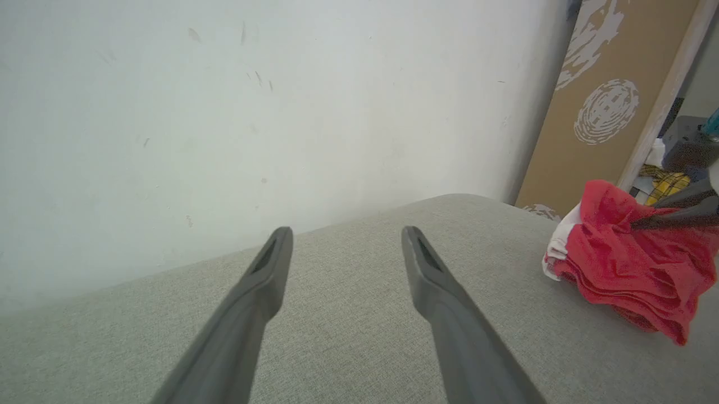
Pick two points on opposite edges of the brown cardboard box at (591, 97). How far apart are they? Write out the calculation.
Physical size ≈ 24.7 cm
Edges: (557, 84), (647, 118)
Apparent size = √((647 - 557)² + (118 - 84)²) = 96 px
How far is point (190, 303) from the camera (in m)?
0.252
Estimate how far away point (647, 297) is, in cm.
23.1
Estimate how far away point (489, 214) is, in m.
0.478
